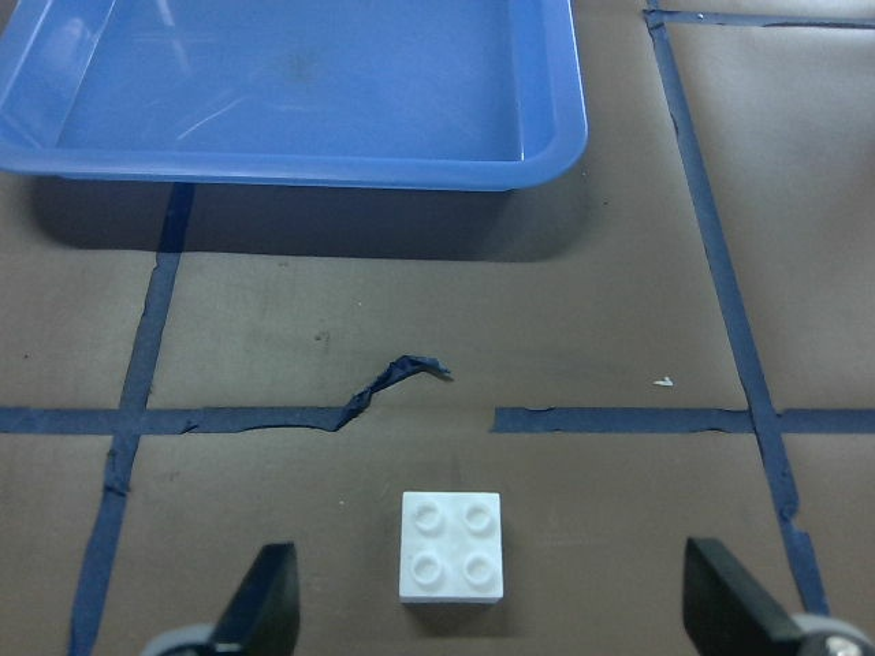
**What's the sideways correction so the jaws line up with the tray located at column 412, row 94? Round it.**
Close to 3 cm to the left.

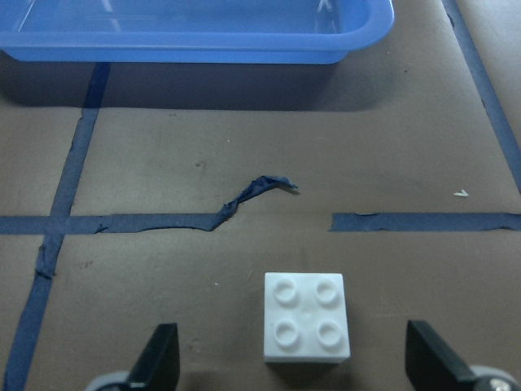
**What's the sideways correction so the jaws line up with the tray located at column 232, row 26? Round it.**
Close to 3 cm to the left.

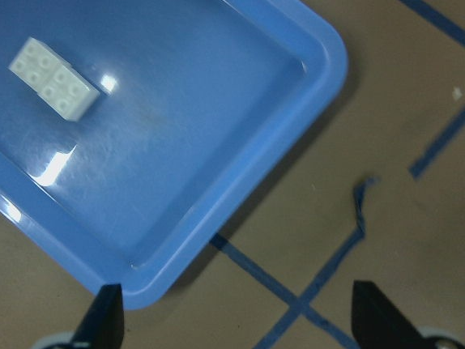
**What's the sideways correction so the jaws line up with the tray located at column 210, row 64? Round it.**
Close to 1 cm to the left.

